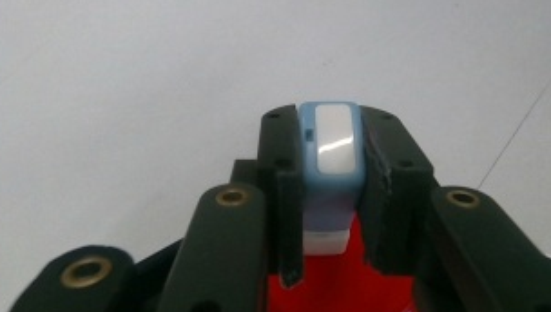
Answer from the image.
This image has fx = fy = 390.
[request] So how far is pixel 254,11 from pixel 466,303 (cm)? No need to be exact. Don't use digits.
[reply] eighteen centimetres
[request] Check whether the distance from the camera to pixel 330,289 is below 5 centimetres. (Y/N)
[reply] N
[request] How far into the scene is pixel 466,303, counting from the camera (cm)? No need to be exact. Don't use digits.
[reply] six centimetres
